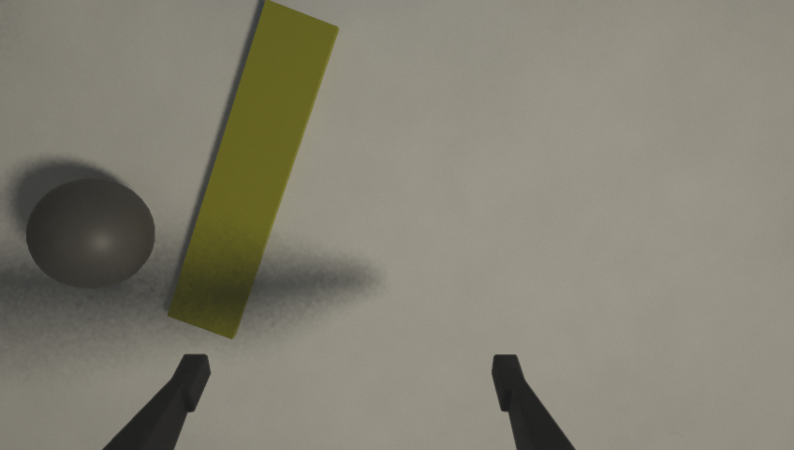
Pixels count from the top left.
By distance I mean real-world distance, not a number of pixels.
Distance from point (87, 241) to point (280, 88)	3 inches
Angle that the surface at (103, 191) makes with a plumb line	21 degrees
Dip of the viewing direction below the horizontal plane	80 degrees
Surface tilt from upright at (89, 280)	40 degrees
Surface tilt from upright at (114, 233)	40 degrees
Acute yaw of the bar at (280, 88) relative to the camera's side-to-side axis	69 degrees
